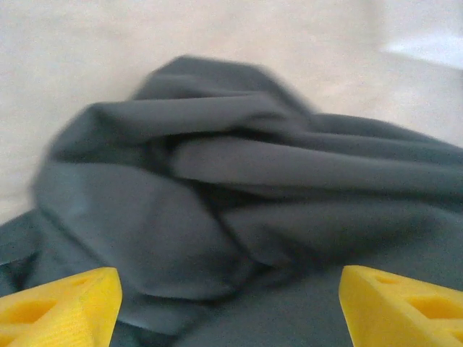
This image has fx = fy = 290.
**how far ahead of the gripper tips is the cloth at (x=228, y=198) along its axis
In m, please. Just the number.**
0.121

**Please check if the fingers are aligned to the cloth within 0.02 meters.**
nope

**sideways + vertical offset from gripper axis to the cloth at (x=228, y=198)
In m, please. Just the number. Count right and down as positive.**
(0.001, 0.040)

